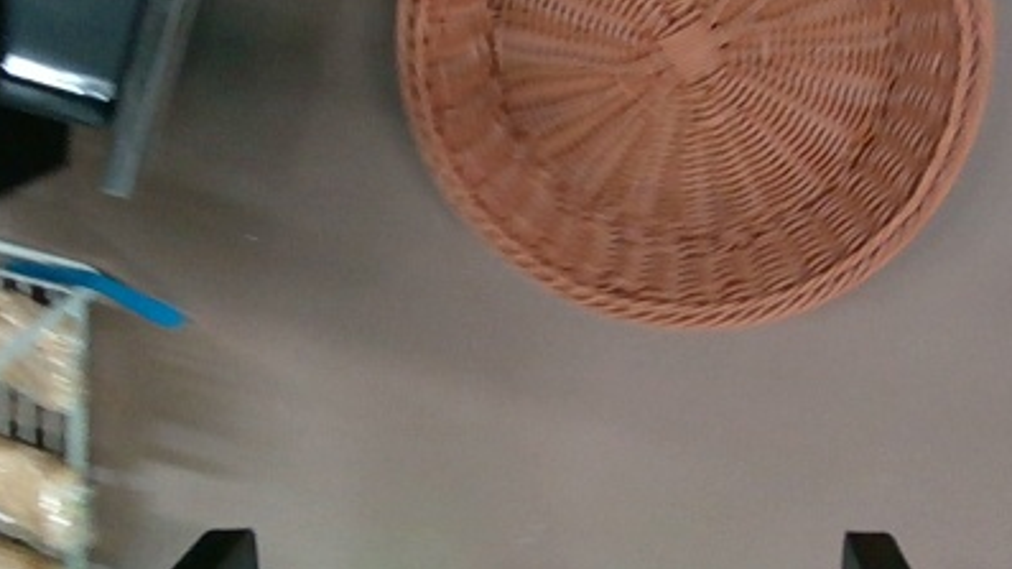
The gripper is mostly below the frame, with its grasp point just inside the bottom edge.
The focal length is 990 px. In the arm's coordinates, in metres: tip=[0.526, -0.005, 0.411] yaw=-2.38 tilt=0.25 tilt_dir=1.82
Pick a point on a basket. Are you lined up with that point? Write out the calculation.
Basket: pixel (692, 29)
Spot straight below the gripper: (695, 54)
Offset right in the image: about -0.002 m
Offset up in the image: about 0.014 m
Image right, in the arm's axes = (cos(yaw), sin(yaw)) = (cos(-2.38), sin(-2.38)) = (-0.724, -0.690)
Image up, in the arm's axes = (-sin(yaw), cos(yaw)) = (0.690, -0.724)
Move = offset right * image right + offset up * image up = -0.002 * (-0.724, -0.690) + 0.014 * (0.690, -0.724) = (0.011, -0.009) m
New position = tip + move = (0.526, -0.005) + (0.011, -0.009) = (0.537, -0.014) m
Distance to move = sqrt(0.011^2 + (-0.009)^2) = 0.014 m
Lined up (within 0.02 m)? 0.014 < 0.02, so yes
